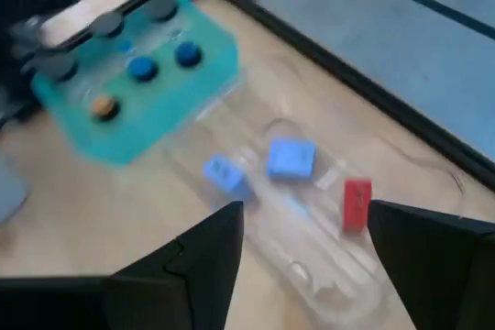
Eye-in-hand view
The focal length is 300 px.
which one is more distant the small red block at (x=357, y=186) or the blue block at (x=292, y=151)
the blue block
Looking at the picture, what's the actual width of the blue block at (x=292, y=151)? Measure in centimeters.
5.5 cm
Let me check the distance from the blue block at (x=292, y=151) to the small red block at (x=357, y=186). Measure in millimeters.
95 mm
